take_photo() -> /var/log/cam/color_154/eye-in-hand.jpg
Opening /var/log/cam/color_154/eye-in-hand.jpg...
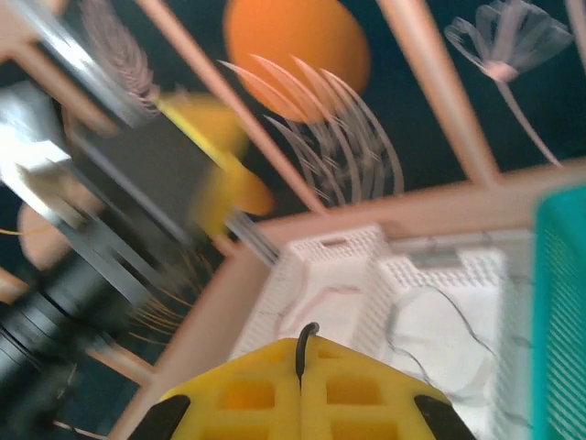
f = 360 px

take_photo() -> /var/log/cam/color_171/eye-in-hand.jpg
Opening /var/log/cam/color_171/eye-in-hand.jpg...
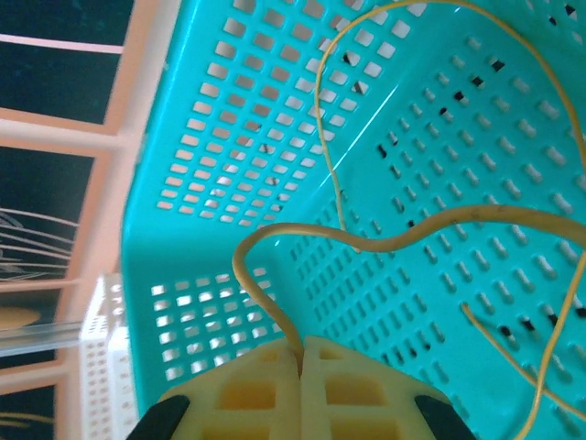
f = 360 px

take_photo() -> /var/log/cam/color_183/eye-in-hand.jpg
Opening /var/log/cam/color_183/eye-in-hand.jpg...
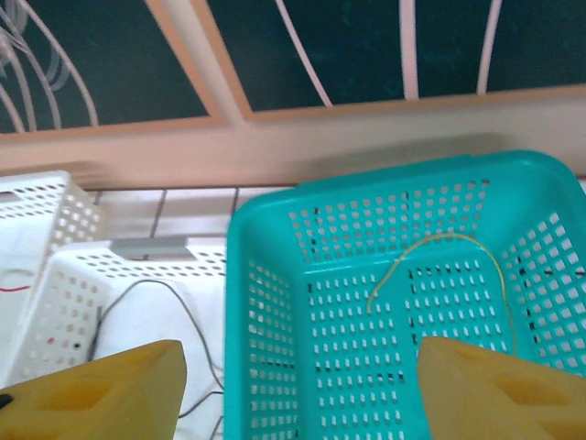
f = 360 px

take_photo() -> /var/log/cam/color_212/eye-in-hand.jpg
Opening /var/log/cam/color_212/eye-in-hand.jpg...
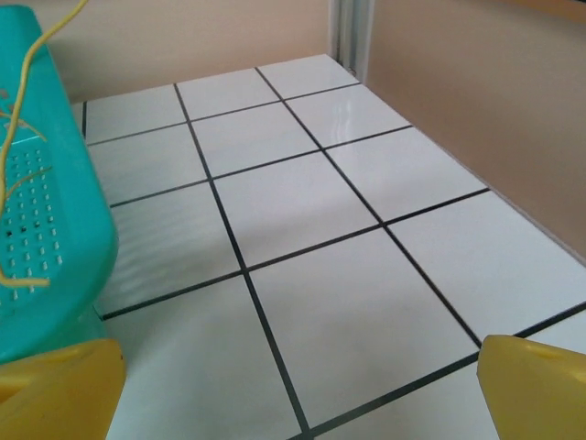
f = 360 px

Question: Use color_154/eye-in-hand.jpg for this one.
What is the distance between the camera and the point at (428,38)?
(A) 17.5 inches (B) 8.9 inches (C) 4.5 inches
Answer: A

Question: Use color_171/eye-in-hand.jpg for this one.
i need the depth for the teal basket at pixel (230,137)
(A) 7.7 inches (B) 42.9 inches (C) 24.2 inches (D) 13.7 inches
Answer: A

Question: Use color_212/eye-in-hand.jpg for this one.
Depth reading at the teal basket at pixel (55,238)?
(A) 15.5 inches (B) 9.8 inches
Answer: B

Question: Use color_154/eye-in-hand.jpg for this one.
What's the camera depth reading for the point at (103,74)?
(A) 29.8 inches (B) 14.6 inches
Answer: A

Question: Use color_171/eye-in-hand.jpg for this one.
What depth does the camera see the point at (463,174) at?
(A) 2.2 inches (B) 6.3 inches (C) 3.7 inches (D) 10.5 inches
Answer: B

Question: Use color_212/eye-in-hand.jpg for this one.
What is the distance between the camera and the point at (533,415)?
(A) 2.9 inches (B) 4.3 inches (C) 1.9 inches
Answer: A

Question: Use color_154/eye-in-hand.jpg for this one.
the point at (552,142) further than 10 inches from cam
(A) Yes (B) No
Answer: A

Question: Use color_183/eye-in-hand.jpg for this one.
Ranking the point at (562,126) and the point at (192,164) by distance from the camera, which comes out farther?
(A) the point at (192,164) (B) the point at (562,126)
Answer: A

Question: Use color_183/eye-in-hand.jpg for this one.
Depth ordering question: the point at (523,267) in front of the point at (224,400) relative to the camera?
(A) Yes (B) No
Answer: B

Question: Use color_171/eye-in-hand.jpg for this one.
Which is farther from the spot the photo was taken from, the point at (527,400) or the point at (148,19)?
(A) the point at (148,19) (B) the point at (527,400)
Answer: A

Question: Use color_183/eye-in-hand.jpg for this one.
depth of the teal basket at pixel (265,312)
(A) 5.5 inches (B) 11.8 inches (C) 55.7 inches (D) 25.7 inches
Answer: B

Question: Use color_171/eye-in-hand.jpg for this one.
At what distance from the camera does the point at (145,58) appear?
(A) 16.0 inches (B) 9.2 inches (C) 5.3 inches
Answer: B

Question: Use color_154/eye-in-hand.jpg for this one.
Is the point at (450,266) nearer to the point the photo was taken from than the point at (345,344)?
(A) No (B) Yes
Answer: B

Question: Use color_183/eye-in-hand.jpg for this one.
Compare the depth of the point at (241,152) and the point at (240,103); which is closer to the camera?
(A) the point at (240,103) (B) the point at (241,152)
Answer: A

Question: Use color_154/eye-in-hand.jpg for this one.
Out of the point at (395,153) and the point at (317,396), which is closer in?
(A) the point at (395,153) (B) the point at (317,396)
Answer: B

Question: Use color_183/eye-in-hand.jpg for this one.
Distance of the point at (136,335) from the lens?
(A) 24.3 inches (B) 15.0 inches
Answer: B

